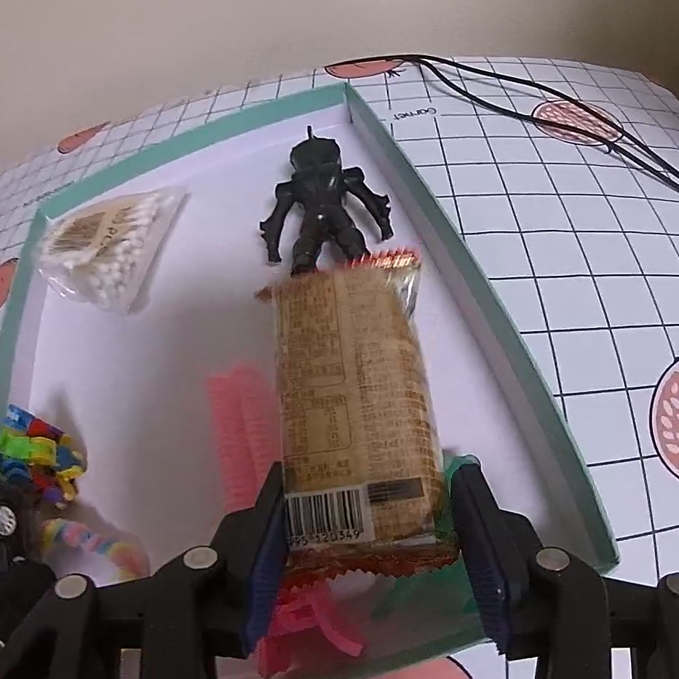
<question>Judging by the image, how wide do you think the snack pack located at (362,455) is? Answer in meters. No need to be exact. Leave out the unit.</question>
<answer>0.04</answer>
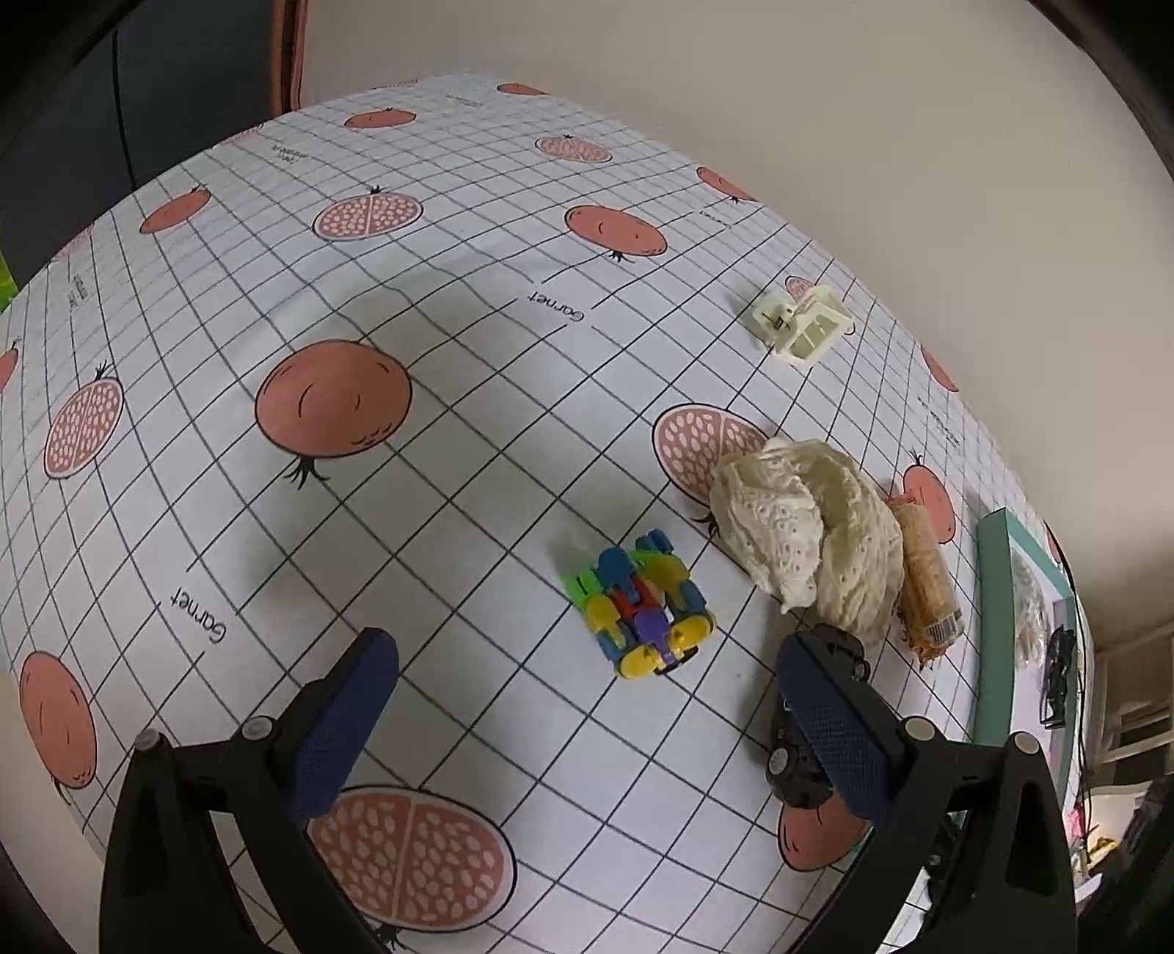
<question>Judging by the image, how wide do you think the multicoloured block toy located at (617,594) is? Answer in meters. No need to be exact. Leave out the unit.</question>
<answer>0.03</answer>
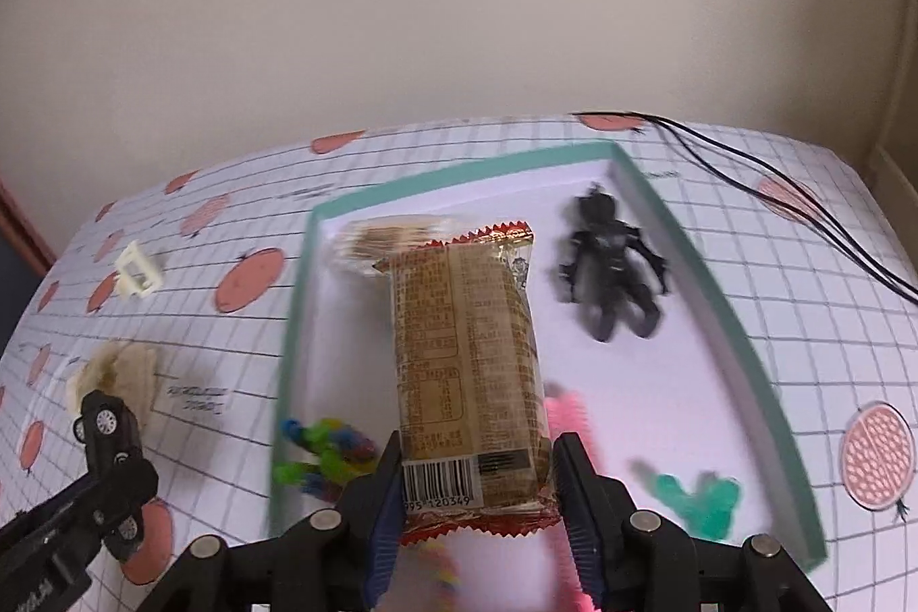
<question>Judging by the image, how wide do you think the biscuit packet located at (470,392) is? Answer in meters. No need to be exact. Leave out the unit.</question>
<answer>0.04</answer>
